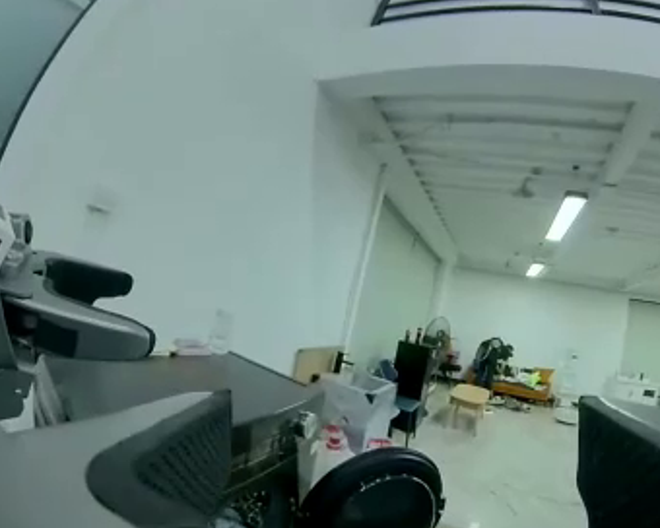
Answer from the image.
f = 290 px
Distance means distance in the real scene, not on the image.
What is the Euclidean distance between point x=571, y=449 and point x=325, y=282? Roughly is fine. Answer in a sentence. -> From point x=571, y=449 to point x=325, y=282 it is 3.7 m.
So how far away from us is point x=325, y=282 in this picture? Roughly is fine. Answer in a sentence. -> The range from the camera to point x=325, y=282 is 2.2 m.
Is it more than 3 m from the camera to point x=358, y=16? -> No.
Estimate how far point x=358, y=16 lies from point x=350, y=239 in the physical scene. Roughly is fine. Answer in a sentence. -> Measured in 3D, the distance from point x=350, y=239 to point x=358, y=16 is 1.8 m.
